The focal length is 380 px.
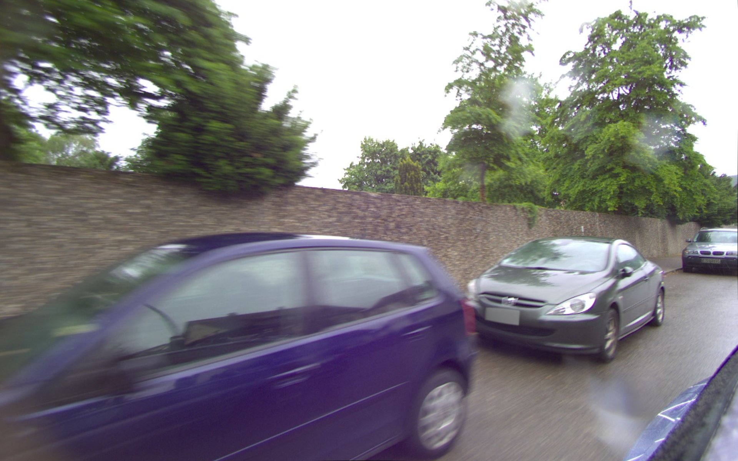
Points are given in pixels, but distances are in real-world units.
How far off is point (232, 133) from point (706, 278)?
14.4 m

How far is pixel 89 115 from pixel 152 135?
479 cm

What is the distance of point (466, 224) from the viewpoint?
9648 millimetres

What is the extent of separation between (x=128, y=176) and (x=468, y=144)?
782cm

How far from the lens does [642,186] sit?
17074 mm

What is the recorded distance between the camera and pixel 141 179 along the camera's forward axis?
502 cm

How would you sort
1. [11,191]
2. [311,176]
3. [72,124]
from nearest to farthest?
[11,191], [311,176], [72,124]

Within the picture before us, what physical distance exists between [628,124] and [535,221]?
725 cm

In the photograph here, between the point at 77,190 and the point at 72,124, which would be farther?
the point at 72,124

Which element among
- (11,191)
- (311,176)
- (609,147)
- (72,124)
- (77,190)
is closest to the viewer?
(11,191)

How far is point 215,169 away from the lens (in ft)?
17.3

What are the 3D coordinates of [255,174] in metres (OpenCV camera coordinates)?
(-1.55, -0.72, 5.46)

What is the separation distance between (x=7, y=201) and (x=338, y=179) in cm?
4204

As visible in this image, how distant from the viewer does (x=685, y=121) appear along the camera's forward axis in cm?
1825

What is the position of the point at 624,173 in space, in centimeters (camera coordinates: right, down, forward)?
(1084, -211, 1586)

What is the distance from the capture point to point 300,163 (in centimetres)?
624

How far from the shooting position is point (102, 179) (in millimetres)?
4752

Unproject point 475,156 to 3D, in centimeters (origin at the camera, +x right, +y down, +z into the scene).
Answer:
(313, -189, 1072)

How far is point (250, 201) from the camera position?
600cm

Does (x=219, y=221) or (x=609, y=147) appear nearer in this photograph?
(x=219, y=221)

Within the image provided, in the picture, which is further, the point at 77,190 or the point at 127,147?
the point at 127,147

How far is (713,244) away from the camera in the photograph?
1374 centimetres

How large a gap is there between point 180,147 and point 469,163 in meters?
8.55
